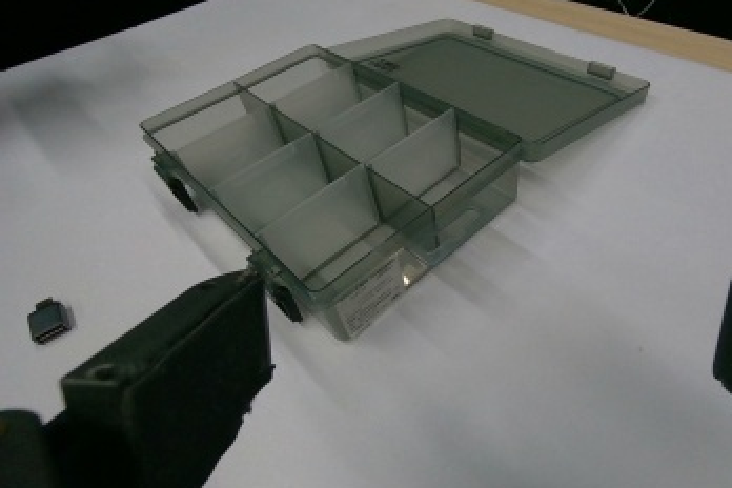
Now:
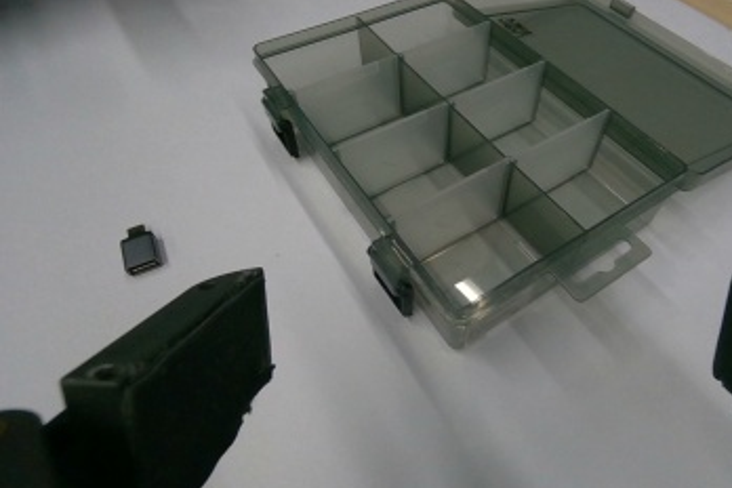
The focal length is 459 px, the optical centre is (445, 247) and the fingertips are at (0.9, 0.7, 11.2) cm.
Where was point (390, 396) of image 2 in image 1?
[285, 394]
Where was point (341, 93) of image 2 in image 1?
[226, 147]
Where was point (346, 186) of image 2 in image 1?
[224, 219]
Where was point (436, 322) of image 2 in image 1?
[320, 319]
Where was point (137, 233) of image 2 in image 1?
[45, 305]
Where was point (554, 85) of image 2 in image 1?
[413, 102]
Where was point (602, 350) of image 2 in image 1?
[481, 314]
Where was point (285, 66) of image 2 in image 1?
[172, 135]
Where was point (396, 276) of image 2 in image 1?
[270, 283]
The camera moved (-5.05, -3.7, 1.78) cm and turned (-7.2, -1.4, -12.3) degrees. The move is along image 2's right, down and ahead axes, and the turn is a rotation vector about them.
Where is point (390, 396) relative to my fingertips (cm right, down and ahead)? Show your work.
Match in image 1: (285, 394)
Lens distortion: small
Corrected for the turn = (285, 394) rotated by (7.2, 1.4, 12.3) degrees = (281, 298)
Parallax in x = 281 - 390 = -109 px
Pixels from centre = 281 - 445 = -164 px
Depth = (focal length * move right - pixels from centre * move ahead) / parallax = (459 * (-5.05) - (-164) * 1.78) / (-109) = (-2317.95 - (-291.92)) / (-109) = -2026.03 / (-109) = 18.6 cm
Right of the camera = (x - centre x) * depth / focal length = (390 - 445) * 18.6 / 459 = -2.2 cm
Down from the camera = (y - centre y) * depth / focal length = (396 - 247) * 18.6 / 459 = 6.0 cm
Offset = (right, down, depth) - fingertips = (-2.2, 6.0, 18.6) - (0.9, 0.7, 11.2) = (-3.1, 5.3, 7.4) cm
If I closed now, would that point be between the fingertips? no
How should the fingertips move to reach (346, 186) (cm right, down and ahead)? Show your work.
Match in image 1: (224, 219)
Lens distortion: small
Corrected for the turn = (224, 219) rotated by (7.2, 1.4, 12.3) degrees = (250, 115)
Parallax in x = 250 - 346 = -96 px
Pixels from centre = 250 - 445 = -195 px
Depth = (focal length * move right - pixels from centre * move ahead) / parallax = (459 * (-5.05) - (-195) * 1.78) / (-96) = (-2317.95 - (-347.1)) / (-96) = -1970.85 / (-96) = 20.5 cm
Right of the camera = (x - centre x) * depth / focal length = (346 - 445) * 20.5 / 459 = -4.4 cm
Down from the camera = (y - centre y) * depth / focal length = (186 - 247) * 20.5 / 459 = -2.7 cm
Offset = (right, down, depth) - fingertips = (-4.4, -2.7, 20.5) - (0.9, 0.7, 11.2) = (-5.3, -3.4, 9.3) cm
If I closed now, would that point be between the fingertips? no
